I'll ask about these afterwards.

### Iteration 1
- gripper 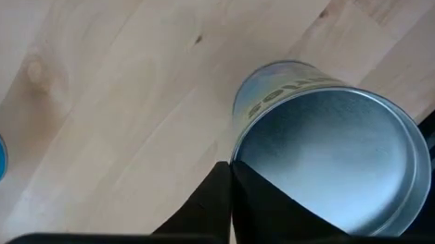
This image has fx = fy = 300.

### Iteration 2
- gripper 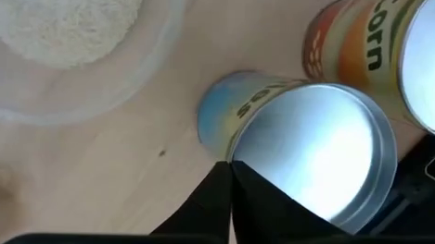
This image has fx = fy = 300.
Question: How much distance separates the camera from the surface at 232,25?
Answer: 201 mm

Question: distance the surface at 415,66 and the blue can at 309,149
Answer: 52 mm

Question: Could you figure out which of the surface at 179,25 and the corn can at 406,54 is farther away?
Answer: the surface at 179,25

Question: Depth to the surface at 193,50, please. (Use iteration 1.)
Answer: 197 mm

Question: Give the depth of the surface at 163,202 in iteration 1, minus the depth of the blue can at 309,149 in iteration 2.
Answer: 101 mm

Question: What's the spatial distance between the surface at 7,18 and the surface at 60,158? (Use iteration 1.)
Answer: 106 mm

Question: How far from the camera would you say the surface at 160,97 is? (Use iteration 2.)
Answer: 209 mm

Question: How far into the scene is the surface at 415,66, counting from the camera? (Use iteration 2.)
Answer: 121 mm

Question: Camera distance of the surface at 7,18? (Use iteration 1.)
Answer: 193 mm

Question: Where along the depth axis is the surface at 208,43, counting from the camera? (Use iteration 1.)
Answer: 195 mm

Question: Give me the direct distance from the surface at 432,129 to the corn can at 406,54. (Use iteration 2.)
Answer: 35 mm

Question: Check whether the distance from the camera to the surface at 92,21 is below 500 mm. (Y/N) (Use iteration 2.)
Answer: Y

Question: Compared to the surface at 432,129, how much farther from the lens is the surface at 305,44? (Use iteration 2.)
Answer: 77 mm

